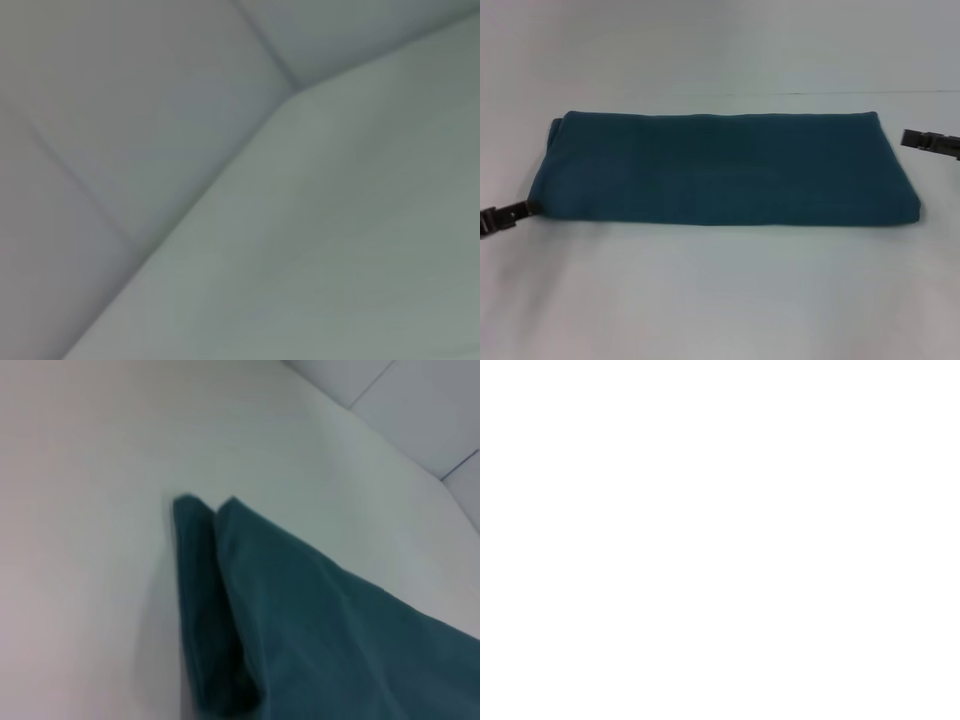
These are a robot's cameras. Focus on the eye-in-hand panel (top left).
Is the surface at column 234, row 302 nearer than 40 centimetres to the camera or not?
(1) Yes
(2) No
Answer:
(2) No
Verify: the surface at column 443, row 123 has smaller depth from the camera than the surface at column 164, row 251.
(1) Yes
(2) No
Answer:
(1) Yes
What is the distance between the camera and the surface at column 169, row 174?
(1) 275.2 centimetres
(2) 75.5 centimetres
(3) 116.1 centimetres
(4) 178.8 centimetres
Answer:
(3) 116.1 centimetres
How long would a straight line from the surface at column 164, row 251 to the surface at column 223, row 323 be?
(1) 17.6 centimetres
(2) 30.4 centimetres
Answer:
(2) 30.4 centimetres
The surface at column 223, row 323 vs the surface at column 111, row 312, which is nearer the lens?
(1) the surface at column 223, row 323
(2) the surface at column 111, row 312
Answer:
(1) the surface at column 223, row 323
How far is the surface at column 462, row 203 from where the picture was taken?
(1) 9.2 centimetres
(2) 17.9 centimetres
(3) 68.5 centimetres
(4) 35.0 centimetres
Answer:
(3) 68.5 centimetres
